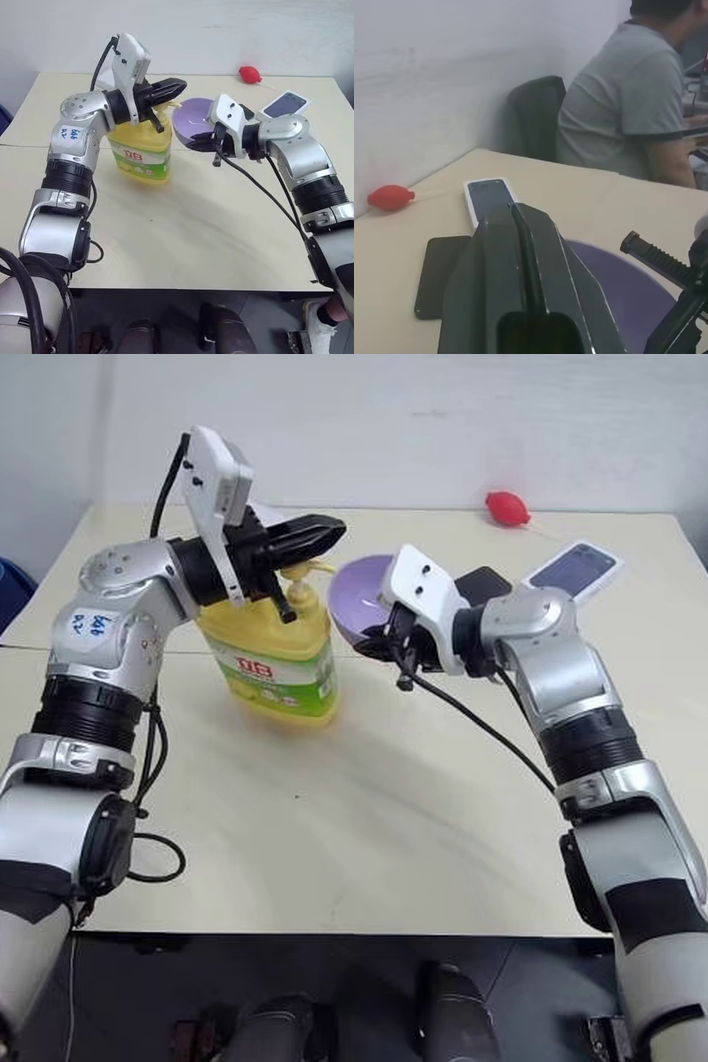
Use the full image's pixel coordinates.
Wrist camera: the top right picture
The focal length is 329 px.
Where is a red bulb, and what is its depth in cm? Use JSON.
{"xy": [390, 196], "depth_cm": 60.4}
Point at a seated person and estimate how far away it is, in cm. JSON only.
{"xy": [629, 101], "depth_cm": 82.1}
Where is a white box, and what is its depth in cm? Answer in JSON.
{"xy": [490, 200], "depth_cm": 61.2}
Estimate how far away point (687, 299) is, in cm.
16.7
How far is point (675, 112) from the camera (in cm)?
79.3
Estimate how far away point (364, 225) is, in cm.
57.9
